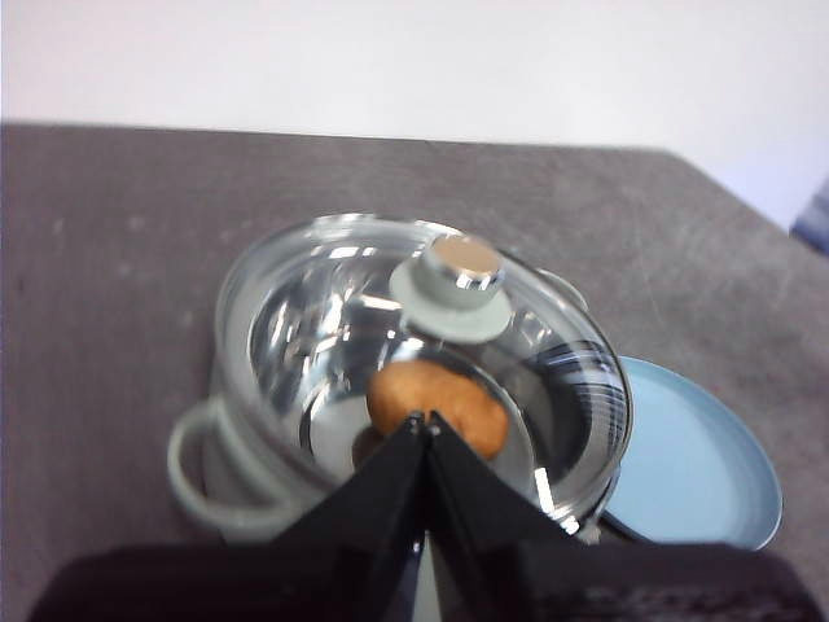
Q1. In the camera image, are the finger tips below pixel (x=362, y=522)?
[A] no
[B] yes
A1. A

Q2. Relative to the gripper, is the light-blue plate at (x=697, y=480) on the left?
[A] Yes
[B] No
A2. B

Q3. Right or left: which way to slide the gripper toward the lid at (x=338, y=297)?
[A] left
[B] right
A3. A

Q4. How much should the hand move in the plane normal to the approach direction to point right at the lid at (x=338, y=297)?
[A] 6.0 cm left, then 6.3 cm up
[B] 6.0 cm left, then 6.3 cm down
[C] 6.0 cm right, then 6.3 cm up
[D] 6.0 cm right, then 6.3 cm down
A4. B

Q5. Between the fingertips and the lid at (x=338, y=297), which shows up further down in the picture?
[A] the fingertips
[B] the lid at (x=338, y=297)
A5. A

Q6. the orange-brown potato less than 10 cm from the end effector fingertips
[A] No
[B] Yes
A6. A

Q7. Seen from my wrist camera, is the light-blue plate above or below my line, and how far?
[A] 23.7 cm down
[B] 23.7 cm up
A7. A

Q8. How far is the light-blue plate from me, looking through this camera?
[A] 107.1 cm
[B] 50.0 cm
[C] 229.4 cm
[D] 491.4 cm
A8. B

